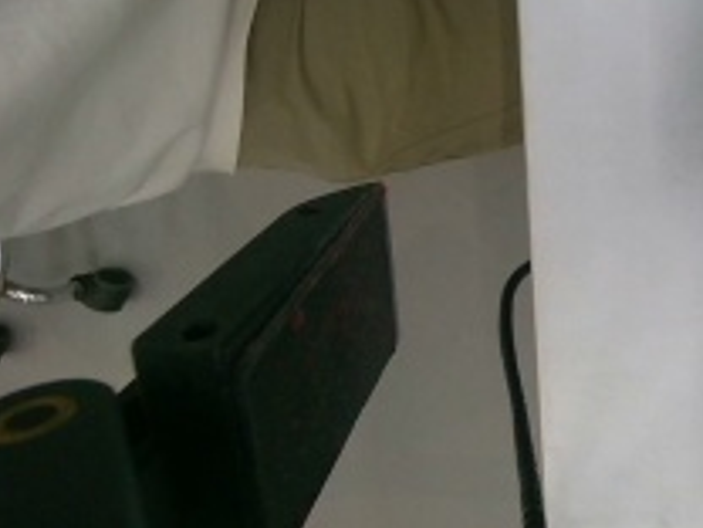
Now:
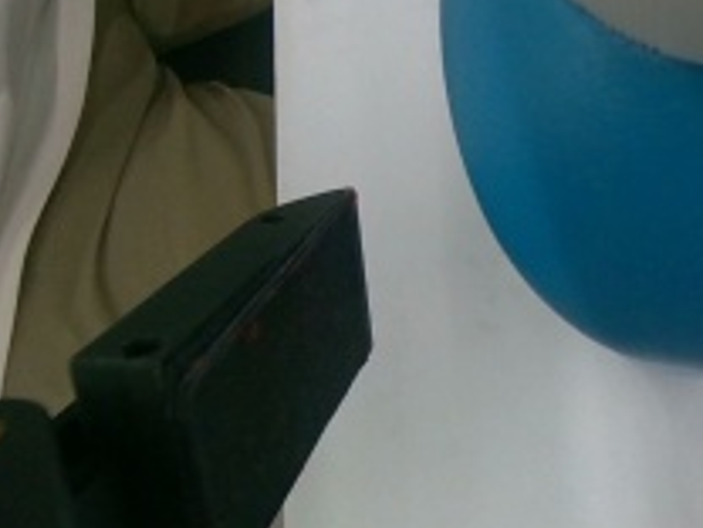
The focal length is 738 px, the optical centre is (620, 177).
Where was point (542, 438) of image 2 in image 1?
out of view
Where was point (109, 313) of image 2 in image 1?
[325, 105]
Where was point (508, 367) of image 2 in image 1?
[696, 214]
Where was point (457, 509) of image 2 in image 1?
[654, 302]
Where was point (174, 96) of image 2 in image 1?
out of view
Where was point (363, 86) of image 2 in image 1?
out of view
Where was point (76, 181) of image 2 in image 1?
out of view
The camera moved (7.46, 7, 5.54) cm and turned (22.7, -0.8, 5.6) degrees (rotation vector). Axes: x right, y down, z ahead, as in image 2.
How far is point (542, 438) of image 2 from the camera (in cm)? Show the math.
In image 1: out of view, so can't triangulate
Depth: about 20.9 cm
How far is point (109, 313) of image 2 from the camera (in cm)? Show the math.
In image 1: (325, 105)
Lens distortion: small
With the camera's turn undone = (325, 105) rotated by (-22.7, 0.8, -5.6) degrees = (332, 434)
Parallax in x = 332 - 109 = 223 px
Pixels from centre = 332 - 620 = -288 px
Depth = (focal length * move right - pixels from centre * move ahead) / parallax = (738 * 7.46 - (-288) * 5.54) / 223 = (5505.48 - (-1595.52)) / 223 = 7101 / 223 = 31.8 cm
